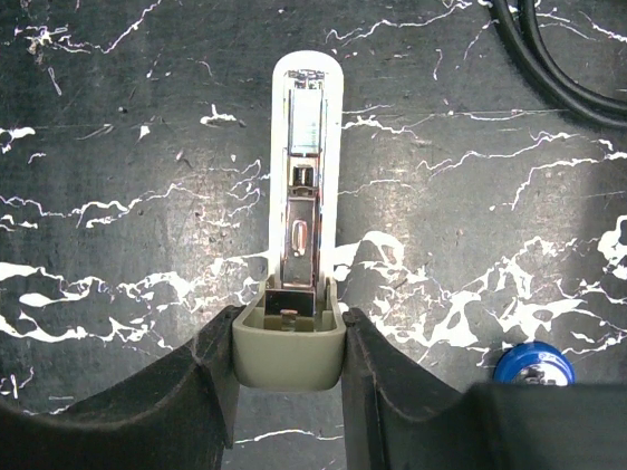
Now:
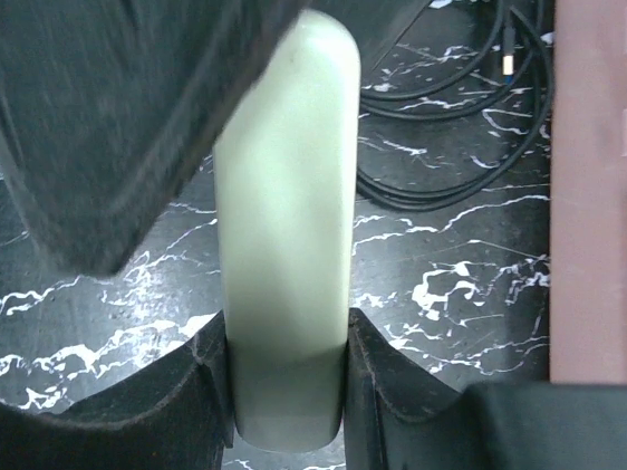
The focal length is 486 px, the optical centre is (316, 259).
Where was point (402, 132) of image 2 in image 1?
[621, 12]
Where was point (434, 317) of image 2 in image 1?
[622, 275]
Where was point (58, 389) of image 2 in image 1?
[145, 321]
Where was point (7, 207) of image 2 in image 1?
[85, 90]
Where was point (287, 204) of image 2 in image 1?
out of view
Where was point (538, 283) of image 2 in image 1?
out of view
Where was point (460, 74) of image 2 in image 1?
out of view
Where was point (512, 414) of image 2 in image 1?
on the gripper
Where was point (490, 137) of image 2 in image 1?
out of view
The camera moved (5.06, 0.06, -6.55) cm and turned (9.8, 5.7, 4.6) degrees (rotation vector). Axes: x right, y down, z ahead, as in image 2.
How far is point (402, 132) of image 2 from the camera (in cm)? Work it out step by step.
In image 1: (621, 12)
Lens distortion: small
Without the rotation = (621, 12) rotated by (-9.8, -5.7, -4.6) degrees = (525, 100)
Parallax in x = 525 − 402 = 123 px
Pixels from centre = 525 − 316 = 209 px
Depth = (focal length × move right − pixels from centre × move ahead) / parallax = (486 × 5.06 − 209 × (-6.55)) / 123 = (2459.16 − (-1368.95)) / 123 = 3828.11 / 123 = 31.1 cm
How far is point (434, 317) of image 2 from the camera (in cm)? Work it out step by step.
In image 1: (622, 275)
Lens distortion: small
Without the rotation = (622, 275) rotated by (-9.8, -5.7, -4.6) degrees = (566, 334)
Parallax in x = 566 − 434 = 132 px
Pixels from centre = 566 − 316 = 250 px
Depth = (focal length × move right − pixels from centre × move ahead) / parallax = (486 × 5.06 − 250 × (-6.55)) / 132 = (2459.16 − (-1637.5)) / 132 = 4096.66 / 132 = 31.0 cm
